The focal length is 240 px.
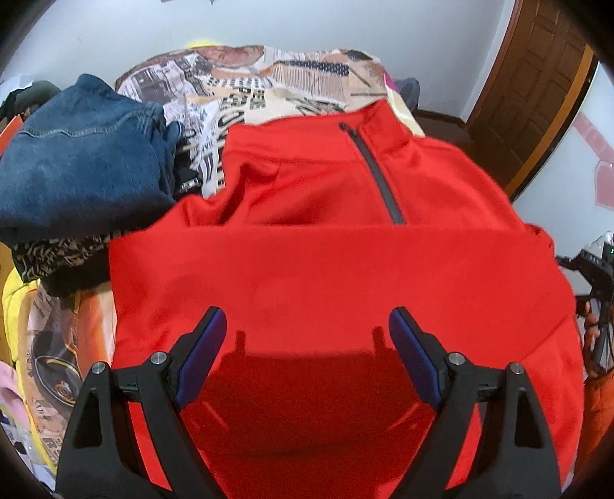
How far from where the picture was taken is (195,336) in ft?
0.275

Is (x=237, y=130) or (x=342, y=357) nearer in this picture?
(x=342, y=357)

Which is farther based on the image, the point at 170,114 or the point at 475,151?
the point at 475,151

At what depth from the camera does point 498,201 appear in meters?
0.195

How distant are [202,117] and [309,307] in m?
0.332

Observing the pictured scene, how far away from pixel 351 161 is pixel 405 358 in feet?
0.608

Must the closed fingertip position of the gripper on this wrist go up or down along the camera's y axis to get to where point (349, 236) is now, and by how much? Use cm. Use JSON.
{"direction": "up", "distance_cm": 4.4}

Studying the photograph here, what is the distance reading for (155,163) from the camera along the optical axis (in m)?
0.166

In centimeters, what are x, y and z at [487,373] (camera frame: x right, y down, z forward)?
(6.5, 4.5, 5.8)

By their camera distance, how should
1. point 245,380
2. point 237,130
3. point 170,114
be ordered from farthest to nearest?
point 170,114 > point 237,130 > point 245,380

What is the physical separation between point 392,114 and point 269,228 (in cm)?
19.4

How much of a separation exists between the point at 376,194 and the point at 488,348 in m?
0.162

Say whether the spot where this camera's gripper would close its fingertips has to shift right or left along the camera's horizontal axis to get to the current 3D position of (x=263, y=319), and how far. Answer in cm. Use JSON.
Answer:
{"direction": "left", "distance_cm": 3.0}

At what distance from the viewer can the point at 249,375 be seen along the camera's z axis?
0.132 metres

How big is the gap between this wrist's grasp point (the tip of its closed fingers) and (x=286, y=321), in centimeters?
2.7

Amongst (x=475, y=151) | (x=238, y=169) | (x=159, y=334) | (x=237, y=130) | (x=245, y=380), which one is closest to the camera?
(x=245, y=380)

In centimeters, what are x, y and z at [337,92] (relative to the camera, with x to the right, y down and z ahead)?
(7.3, -38.0, 48.2)

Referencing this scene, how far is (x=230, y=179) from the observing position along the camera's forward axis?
18.1 centimetres

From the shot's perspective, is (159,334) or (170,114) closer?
(159,334)

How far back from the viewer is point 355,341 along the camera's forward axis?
0.142 meters

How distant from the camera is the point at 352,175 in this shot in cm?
21.0

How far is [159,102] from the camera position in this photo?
1.059 ft

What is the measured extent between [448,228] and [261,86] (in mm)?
461

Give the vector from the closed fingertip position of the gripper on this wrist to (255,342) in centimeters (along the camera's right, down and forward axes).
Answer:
(-3.4, 2.7, 1.3)

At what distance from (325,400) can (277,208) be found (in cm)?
14.5

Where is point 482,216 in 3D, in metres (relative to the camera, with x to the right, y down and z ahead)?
(0.175, -0.032, 0.188)

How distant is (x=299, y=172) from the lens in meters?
0.211
